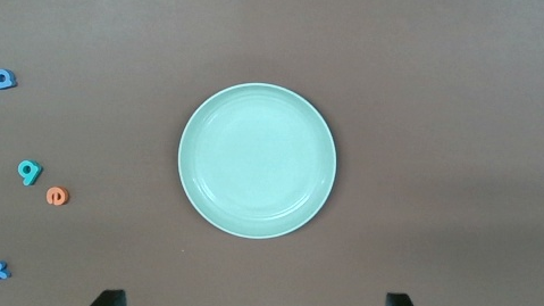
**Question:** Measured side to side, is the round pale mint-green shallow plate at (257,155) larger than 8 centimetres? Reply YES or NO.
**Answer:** YES

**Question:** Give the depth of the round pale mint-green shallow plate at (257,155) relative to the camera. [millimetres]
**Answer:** about 572 millimetres

